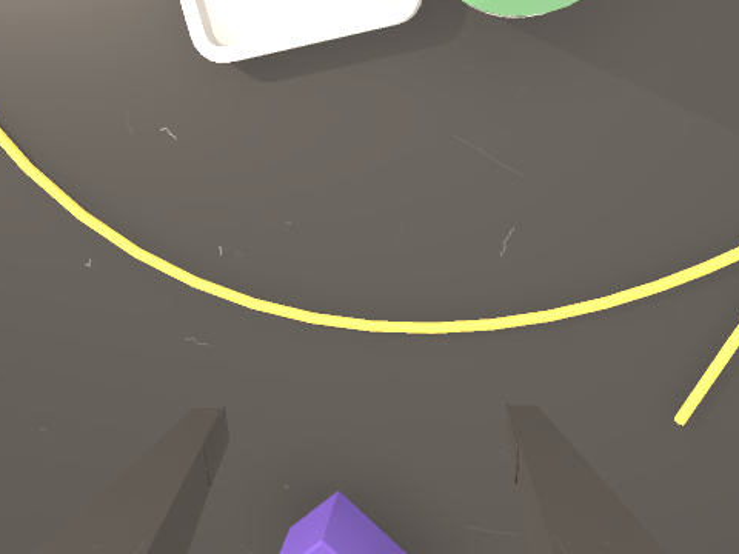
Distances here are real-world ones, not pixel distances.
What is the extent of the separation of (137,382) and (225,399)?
4.1 centimetres

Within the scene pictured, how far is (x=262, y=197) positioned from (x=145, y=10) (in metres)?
0.079

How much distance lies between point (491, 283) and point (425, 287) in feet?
0.086

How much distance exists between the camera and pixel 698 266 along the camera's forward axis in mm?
250

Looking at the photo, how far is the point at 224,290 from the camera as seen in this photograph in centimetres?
28.7

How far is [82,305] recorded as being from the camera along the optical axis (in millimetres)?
305

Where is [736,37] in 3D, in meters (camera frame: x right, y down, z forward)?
(0.122, -0.080, 0.226)

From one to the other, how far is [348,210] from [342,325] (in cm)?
4.7

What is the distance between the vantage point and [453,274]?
0.271 metres

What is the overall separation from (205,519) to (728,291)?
0.253 m

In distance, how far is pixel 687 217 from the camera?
24.8cm

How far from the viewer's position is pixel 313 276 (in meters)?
0.282

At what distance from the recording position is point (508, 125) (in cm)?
24.8

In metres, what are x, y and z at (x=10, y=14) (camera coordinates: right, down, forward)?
(-0.134, -0.098, 0.267)

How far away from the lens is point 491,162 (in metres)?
0.254

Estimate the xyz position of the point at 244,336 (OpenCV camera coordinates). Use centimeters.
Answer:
(-5.3, 2.5, 29.7)

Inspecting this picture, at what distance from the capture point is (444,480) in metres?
0.305
